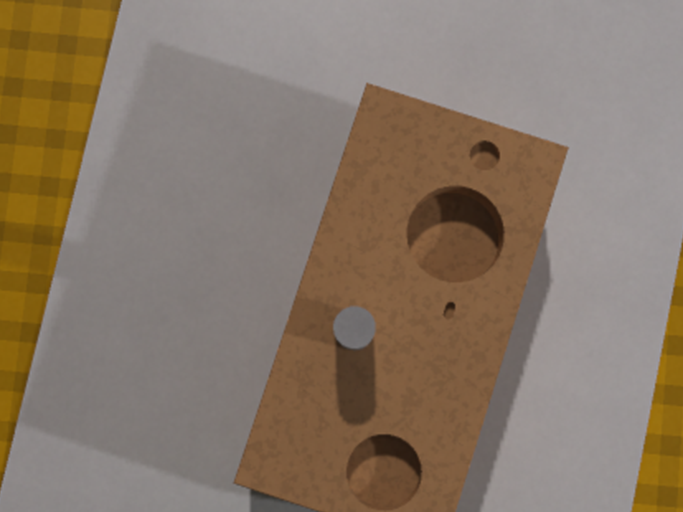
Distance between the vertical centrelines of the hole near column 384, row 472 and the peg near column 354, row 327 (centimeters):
5.9
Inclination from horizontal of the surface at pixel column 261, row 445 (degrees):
0
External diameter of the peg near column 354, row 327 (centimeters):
1.6
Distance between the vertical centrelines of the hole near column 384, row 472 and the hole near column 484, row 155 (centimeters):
13.9
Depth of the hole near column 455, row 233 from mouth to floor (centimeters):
1.6
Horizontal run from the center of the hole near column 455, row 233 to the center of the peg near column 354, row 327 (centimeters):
5.9
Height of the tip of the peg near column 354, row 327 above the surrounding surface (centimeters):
3.5
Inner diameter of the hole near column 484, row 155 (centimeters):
1.3
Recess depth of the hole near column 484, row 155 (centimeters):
0.5
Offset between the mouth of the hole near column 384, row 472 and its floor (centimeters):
1.1
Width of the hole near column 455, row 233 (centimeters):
4.1
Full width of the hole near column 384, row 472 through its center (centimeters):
3.1
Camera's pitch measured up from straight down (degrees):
7
